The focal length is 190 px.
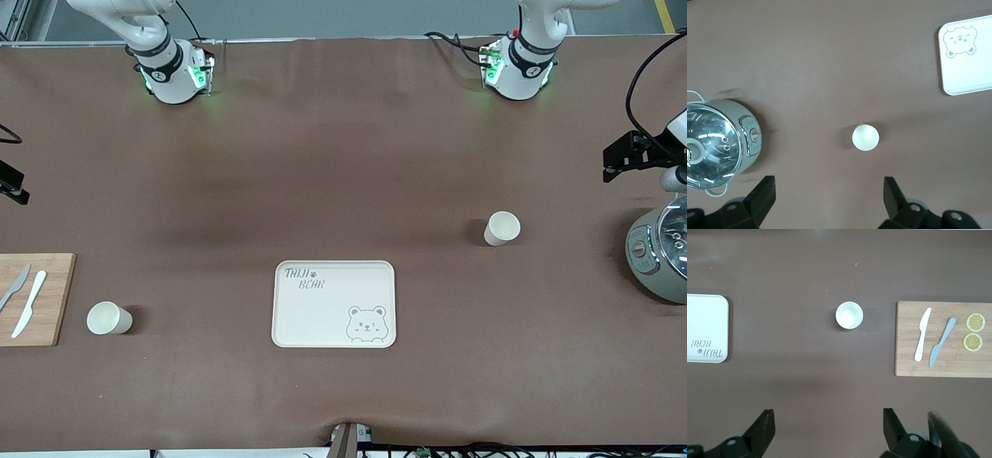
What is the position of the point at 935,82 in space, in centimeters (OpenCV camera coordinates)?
(30.6, -10.9, 59.2)

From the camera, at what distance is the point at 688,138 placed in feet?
1.536

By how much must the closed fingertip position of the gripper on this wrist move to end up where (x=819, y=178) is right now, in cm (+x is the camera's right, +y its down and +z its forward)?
(-6.4, 15.4, 48.4)

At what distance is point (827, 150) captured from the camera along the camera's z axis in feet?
2.077

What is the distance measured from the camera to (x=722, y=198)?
0.668 m

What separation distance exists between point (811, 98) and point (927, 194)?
0.526 meters

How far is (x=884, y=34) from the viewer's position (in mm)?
575

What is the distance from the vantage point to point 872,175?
0.642 m

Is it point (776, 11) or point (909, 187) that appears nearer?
point (776, 11)

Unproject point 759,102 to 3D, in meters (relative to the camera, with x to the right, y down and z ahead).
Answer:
(-0.272, -0.048, 0.615)

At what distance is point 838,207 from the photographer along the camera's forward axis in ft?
2.174

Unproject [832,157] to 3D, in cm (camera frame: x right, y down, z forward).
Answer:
(-3.1, 14.1, 63.6)

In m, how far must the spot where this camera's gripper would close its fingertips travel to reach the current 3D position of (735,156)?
0.465

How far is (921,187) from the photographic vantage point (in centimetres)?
64.4

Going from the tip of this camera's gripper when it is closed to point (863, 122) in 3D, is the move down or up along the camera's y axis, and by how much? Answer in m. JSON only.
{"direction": "up", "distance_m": 0.043}

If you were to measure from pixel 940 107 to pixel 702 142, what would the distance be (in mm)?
727

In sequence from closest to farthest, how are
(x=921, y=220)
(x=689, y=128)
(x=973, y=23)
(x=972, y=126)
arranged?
(x=921, y=220), (x=689, y=128), (x=973, y=23), (x=972, y=126)

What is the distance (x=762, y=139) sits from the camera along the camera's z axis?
634 mm

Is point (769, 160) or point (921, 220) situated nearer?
point (921, 220)

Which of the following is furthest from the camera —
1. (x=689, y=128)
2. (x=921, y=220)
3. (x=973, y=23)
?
(x=973, y=23)

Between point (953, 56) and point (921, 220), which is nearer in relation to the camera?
point (921, 220)

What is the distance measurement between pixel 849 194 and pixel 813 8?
2.056ft

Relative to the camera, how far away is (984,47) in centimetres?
57.2

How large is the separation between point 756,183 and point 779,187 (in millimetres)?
82

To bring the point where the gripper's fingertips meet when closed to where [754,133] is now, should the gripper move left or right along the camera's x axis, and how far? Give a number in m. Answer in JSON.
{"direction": "left", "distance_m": 0.247}

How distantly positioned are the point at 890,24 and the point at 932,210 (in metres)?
0.652

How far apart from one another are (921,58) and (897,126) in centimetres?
22.9
